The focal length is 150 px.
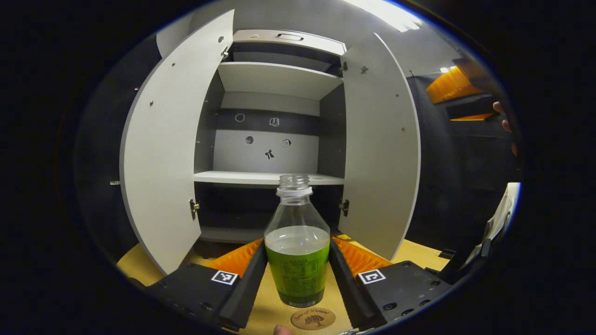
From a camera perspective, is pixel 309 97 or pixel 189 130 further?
pixel 309 97

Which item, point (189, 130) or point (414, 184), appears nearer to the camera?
point (414, 184)

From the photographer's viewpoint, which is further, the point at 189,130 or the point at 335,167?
the point at 335,167

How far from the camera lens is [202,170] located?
45.3cm

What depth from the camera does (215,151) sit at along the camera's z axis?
589mm

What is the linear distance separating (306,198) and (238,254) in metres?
0.08

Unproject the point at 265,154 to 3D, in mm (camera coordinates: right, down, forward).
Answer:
(-147, -80, 655)

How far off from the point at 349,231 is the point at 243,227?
0.34 meters

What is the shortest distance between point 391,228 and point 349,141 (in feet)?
1.05

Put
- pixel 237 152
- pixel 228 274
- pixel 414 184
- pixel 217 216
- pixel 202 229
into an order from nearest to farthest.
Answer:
pixel 228 274 → pixel 414 184 → pixel 202 229 → pixel 217 216 → pixel 237 152

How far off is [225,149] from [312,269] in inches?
25.00

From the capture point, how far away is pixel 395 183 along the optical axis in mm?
277

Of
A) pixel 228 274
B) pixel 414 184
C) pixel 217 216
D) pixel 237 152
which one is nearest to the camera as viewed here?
pixel 228 274

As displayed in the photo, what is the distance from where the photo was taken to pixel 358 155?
0.41 m

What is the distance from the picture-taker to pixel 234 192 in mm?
596

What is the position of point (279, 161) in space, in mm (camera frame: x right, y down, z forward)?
(-83, -45, 677)

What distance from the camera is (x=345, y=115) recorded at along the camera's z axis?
1.607 feet

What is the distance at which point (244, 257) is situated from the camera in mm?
99

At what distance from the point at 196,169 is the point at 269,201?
13.94 inches

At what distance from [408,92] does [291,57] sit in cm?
58.7

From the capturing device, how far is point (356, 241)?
14.28 inches

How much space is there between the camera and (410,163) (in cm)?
23.9

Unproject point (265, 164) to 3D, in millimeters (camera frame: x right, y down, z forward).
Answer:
(-145, -30, 658)
